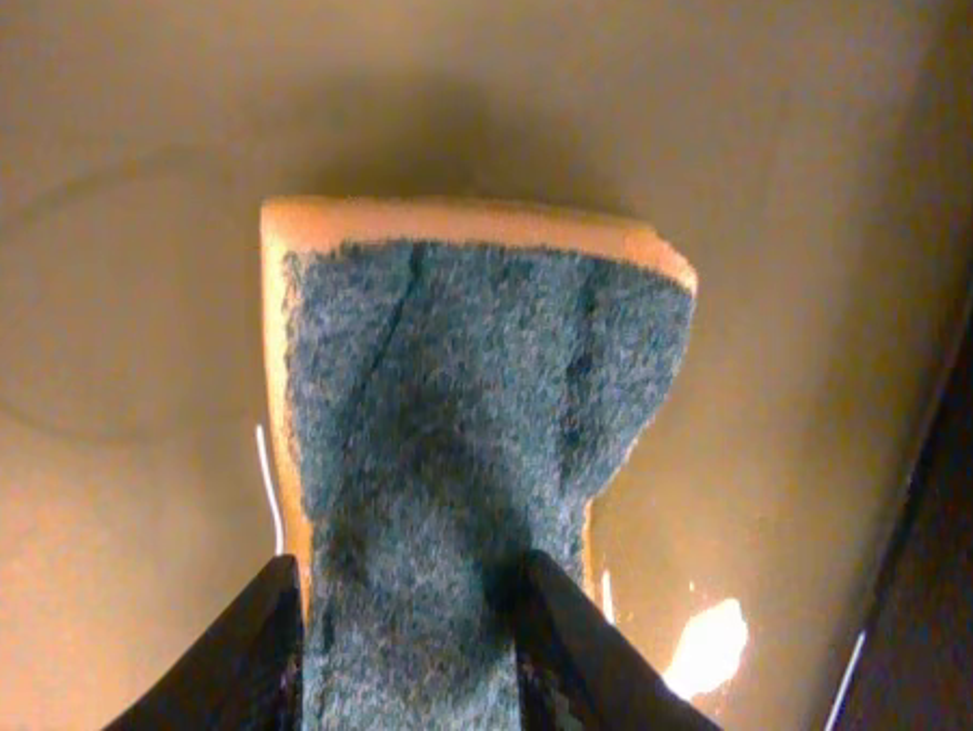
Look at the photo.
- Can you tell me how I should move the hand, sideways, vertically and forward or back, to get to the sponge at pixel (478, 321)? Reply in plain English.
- The hand-frame displacement from the fingertips to the sponge at pixel (478, 321) is 0.8 centimetres right, 3.8 centimetres up and 0.5 centimetres forward.
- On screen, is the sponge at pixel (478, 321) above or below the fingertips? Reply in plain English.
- In the picture, the sponge at pixel (478, 321) is above the fingertips.
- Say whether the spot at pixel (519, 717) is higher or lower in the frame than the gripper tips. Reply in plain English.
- The spot at pixel (519, 717) is lower in the frame.
